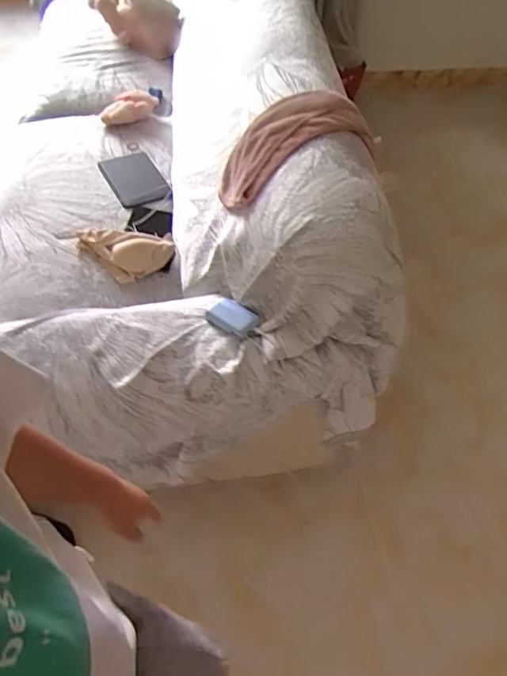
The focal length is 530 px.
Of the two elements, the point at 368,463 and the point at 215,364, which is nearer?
the point at 215,364

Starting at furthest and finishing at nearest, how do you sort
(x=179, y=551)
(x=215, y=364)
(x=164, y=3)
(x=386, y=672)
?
(x=164, y=3) > (x=179, y=551) > (x=386, y=672) > (x=215, y=364)

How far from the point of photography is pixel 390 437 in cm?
162.8

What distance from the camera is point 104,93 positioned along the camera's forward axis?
2.07m

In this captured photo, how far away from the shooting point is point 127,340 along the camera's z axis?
1168 millimetres

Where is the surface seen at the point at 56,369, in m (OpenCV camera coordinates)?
(-0.408, 0.065, 1.110)

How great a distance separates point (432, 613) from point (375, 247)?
0.97 m

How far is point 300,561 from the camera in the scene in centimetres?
149.9

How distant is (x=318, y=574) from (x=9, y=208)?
1.39 metres

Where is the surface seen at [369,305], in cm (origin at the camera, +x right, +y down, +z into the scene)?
(24.5, -6.8, 113.1)

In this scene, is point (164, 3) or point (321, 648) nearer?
point (321, 648)

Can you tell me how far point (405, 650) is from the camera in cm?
132.4

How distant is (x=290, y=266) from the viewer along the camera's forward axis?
1.10m

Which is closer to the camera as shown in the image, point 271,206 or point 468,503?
point 271,206

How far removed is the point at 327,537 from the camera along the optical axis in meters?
1.52

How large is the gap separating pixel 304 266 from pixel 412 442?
83.1 cm

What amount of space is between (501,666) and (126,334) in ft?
3.95

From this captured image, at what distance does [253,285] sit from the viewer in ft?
3.94

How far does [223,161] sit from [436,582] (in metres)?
1.26

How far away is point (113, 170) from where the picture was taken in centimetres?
180.2

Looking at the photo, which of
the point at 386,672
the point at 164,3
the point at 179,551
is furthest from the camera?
the point at 164,3

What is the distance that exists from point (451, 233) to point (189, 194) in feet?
4.20

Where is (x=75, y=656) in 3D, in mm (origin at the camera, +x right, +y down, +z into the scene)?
(-103, 186, 311)
